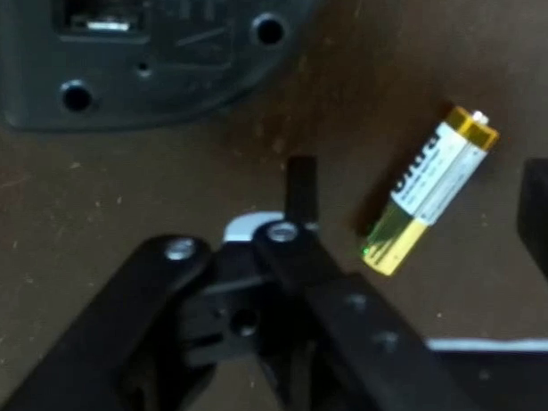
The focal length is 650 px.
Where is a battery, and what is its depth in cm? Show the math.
Location: (454, 152)
Opposite edges: (404, 174), (446, 205)
Size in the image = sqrt((446 - 404)^2 + (205 - 174)^2) = 52 px
Real size ≈ 1.4 cm
Depth = focal length * real size / size in the image = 650 * 1.4 / 52 = 17.5 cm
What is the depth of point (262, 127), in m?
0.18
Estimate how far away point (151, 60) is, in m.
0.13
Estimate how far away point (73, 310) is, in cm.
18.9
